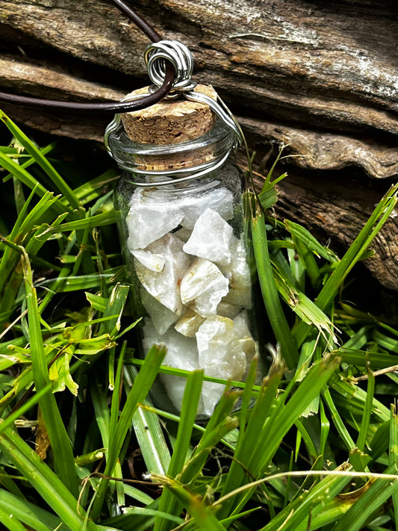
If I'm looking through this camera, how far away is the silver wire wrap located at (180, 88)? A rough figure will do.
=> About 0.13 m
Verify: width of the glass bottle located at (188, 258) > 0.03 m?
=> Nope
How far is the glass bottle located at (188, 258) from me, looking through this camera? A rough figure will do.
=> About 0.13 m
